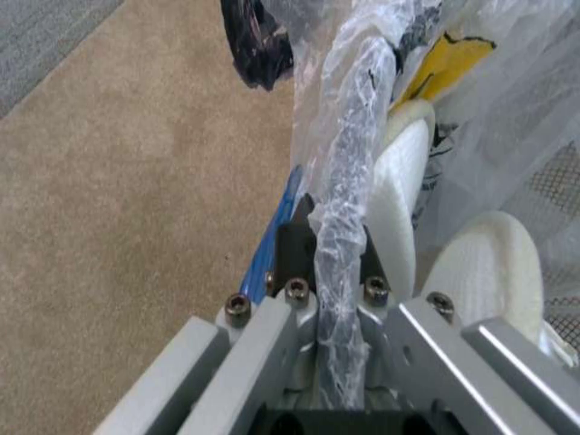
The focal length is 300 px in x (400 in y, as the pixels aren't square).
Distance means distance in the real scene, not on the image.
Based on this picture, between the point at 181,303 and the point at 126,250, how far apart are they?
0.10m

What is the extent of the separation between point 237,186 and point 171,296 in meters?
0.16

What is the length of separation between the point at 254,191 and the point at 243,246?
0.266 feet

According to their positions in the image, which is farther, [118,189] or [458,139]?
[118,189]

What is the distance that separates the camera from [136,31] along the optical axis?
1.965 ft

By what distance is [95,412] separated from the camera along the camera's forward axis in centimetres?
31.3

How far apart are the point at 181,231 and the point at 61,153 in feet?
0.69

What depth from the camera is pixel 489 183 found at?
0.671ft

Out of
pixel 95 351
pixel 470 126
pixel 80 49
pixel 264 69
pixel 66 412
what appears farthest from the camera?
pixel 80 49

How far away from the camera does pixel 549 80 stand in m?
0.16

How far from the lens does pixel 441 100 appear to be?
0.544 ft

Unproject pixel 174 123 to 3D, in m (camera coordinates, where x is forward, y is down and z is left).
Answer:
(0.510, -0.125, 0.199)

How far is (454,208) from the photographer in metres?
0.22

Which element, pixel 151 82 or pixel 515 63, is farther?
pixel 151 82

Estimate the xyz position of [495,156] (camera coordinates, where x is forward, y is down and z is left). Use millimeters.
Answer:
(195, -32, -138)

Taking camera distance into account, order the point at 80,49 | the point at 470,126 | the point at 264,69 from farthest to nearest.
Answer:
1. the point at 80,49
2. the point at 470,126
3. the point at 264,69

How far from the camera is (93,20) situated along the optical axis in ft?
1.95

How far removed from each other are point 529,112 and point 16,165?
1.943ft

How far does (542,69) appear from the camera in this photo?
16.0cm

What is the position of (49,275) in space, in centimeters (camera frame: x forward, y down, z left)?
(36.3, 5.2, 29.9)

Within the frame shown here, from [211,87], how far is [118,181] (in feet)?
0.73

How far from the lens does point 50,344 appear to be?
1.085ft

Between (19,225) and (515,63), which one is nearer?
(515,63)
